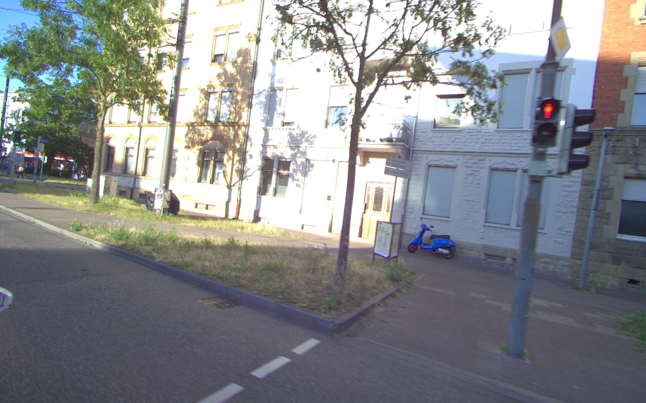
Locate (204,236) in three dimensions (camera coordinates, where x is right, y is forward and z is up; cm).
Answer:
(-356, 984, -73)

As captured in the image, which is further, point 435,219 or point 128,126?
point 128,126

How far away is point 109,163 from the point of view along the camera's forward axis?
25231mm

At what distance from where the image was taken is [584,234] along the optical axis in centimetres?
1118

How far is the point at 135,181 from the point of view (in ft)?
75.6

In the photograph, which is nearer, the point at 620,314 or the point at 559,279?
the point at 620,314

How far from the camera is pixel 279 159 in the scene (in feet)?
57.5

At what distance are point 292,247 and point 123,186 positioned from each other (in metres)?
19.2

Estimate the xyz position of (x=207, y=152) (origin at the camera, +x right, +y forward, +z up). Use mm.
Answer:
(-7233, 20561, 3433)

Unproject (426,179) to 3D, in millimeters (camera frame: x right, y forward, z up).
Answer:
(4265, 13834, 1250)

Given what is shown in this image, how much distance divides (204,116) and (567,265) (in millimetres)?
19135

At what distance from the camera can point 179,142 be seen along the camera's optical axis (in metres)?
21.0

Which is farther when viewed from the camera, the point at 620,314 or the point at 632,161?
the point at 632,161

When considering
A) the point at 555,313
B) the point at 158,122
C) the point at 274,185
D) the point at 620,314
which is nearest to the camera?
the point at 555,313

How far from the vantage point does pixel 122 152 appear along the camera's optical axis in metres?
23.9

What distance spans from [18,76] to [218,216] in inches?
396

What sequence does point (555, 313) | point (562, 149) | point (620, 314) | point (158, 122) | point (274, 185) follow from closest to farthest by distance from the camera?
point (562, 149) → point (555, 313) → point (620, 314) → point (274, 185) → point (158, 122)

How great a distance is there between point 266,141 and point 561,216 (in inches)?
528

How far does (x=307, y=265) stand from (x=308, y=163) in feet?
32.1

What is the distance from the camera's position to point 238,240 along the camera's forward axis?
9922 mm

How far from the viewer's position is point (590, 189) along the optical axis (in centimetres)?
1114

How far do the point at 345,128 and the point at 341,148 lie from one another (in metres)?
9.91

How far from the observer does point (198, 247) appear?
7984 millimetres
